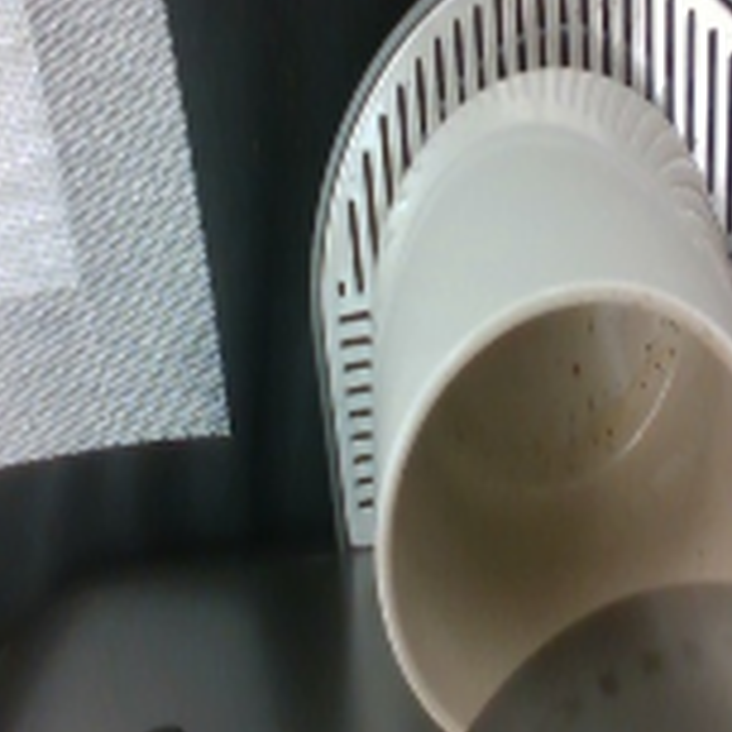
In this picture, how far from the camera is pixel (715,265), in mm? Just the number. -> 284
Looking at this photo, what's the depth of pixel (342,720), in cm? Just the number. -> 33.2
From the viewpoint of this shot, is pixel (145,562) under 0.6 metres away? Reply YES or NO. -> YES
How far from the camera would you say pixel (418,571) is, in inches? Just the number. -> 11.7
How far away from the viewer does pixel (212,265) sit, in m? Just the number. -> 0.374
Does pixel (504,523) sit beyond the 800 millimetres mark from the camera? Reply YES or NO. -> NO
